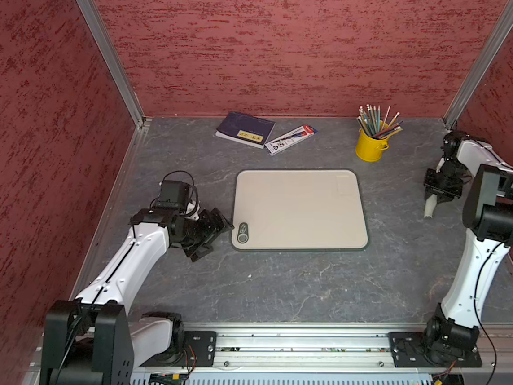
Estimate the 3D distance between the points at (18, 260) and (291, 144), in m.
0.795
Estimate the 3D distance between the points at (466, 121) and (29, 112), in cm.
131.1
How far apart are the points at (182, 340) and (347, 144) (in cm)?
76.7
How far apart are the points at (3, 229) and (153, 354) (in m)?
0.398
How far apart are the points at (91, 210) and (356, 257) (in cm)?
78.9
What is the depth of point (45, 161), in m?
0.773
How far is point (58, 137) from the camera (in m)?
0.820
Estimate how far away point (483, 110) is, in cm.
108.3
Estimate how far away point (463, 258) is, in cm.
65.3
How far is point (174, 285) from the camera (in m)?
0.849
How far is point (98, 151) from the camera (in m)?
1.010
